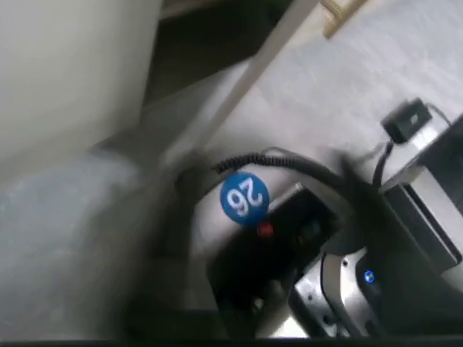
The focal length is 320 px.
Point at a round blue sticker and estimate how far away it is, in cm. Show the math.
Position in the image: (245, 200)
Edges: (226, 179), (263, 217)
Size in pixels = √((263 − 226)² + (217 − 179)²) = 53 px
Physical size ≈ 9.8 cm
Depth = focal length × physical size ÷ size in pixels = 320 × 9.8 ÷ 53 = 59.2 cm
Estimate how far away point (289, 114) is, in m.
0.971
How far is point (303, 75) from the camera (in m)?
1.026
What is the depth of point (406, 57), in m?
1.311
